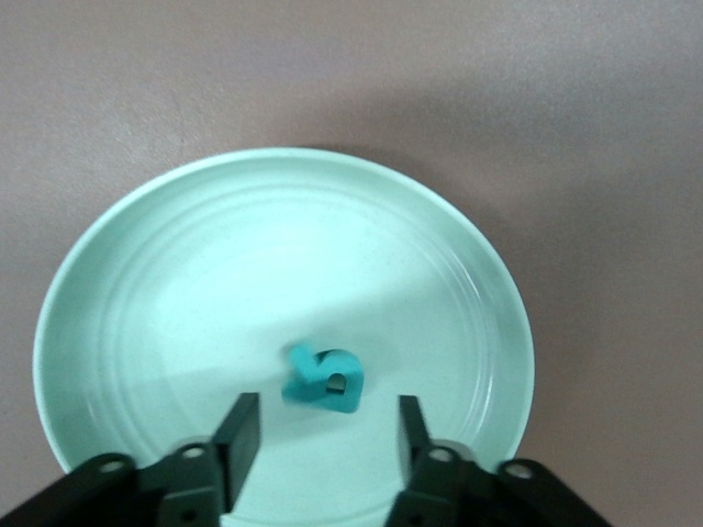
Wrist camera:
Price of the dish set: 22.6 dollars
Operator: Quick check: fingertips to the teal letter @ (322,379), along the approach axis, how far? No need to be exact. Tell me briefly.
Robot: 0.02 m.
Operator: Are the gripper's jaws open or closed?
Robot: The gripper's jaws are open.
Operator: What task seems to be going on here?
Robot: Picking up or placing a small letter
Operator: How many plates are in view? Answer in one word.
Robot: One
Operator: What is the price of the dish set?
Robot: The dish set costs 22.6 dollars.
